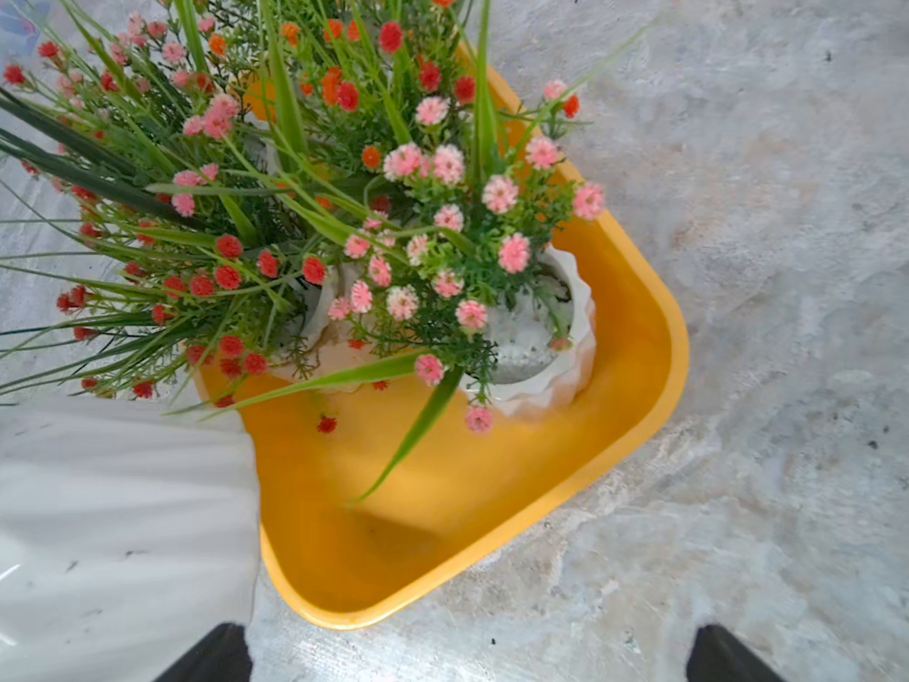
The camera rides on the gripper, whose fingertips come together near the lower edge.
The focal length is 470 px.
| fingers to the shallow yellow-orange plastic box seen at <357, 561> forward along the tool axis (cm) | 17.0 |
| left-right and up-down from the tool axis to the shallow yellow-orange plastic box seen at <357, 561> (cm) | left: 8.1 and down: 15.3 |
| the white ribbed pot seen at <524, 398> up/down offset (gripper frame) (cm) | down: 2.5 |
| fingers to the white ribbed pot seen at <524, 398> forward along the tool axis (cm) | 14.9 |
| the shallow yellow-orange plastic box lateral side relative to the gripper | left |
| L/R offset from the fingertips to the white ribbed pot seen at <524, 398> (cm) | right: 2.3 |
